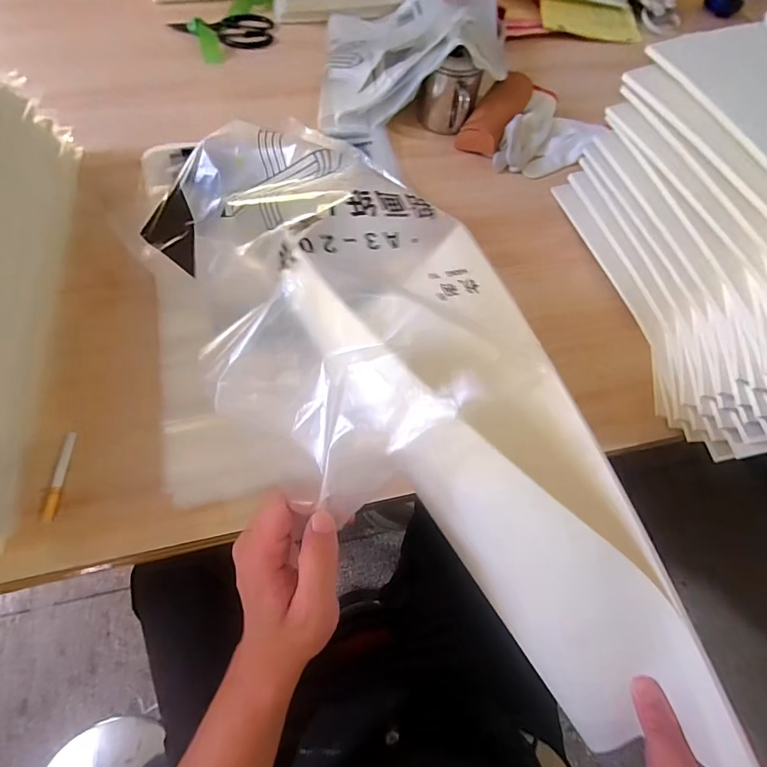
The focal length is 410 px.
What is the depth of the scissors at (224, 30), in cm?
72.1
